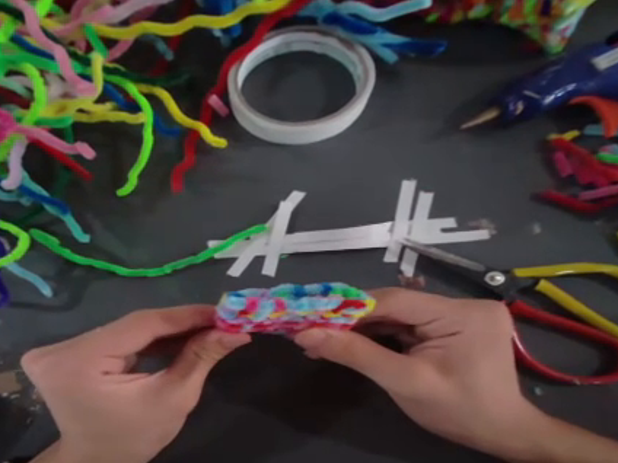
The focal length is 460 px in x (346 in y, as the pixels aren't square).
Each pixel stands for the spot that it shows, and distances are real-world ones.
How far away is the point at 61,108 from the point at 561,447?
14.45 inches

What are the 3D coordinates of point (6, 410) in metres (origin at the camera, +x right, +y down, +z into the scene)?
(-0.196, 0.148, 0.246)

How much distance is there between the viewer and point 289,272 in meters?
0.30

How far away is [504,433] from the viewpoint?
0.691 ft

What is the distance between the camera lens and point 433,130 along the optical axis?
1.143ft

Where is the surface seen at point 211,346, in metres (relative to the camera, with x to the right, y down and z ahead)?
(-0.046, 0.071, 0.207)

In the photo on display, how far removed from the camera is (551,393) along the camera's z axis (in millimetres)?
278

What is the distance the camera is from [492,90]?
14.17 inches

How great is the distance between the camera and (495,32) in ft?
1.25

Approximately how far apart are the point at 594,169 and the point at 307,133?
173 millimetres

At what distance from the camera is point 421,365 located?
212 millimetres

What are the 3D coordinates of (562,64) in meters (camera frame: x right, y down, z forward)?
(0.139, -0.116, 0.338)

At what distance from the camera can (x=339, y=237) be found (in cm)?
30.7

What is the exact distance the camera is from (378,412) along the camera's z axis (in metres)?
0.26
